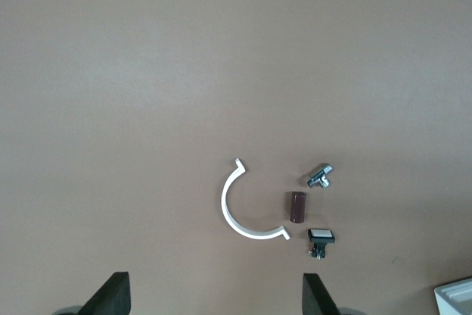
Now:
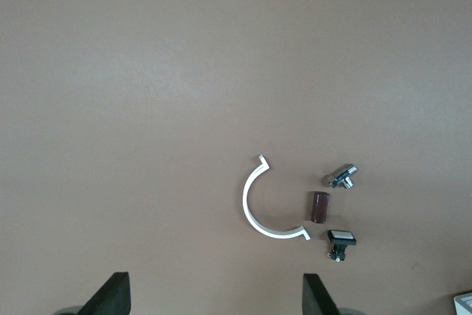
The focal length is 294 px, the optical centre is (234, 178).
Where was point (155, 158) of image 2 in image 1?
[134, 166]
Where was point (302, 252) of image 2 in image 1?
[283, 251]
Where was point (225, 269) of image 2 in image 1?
[210, 271]
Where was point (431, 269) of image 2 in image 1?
[411, 262]
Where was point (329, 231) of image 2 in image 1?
[308, 230]
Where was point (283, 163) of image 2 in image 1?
[259, 165]
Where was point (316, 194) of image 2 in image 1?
[294, 194]
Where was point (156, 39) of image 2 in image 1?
[128, 49]
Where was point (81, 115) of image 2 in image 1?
[59, 127]
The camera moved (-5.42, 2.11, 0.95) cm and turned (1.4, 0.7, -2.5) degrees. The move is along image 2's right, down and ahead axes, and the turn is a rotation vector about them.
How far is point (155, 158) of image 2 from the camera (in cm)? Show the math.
In image 1: (134, 166)
Lens distortion: small
With the camera's turn undone = (134, 166) rotated by (-1.4, -0.7, 2.5) degrees = (131, 169)
Shift in x = 131 - 155 = -24 px
Pixels from centre = 131 - 234 = -103 px
Depth = (focal length * move right - pixels from centre * move ahead) / shift = (294 * (-5.42) - (-103) * 0.95) / (-24) = (-1593.48 - (-97.85)) / (-24) = -1495.63 / (-24) = 62.3 cm
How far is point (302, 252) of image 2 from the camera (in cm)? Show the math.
In image 1: (283, 251)
Lens distortion: small
With the camera's turn undone = (283, 251) rotated by (-1.4, -0.7, 2.5) degrees = (276, 261)
Shift in x = 276 - 302 = -26 px
Pixels from centre = 276 - 234 = 42 px
Depth = (focal length * move right - pixels from centre * move ahead) / shift = (294 * (-5.42) - 42 * 0.95) / (-26) = (-1593.48 - 39.9) / (-26) = -1633.38 / (-26) = 62.8 cm
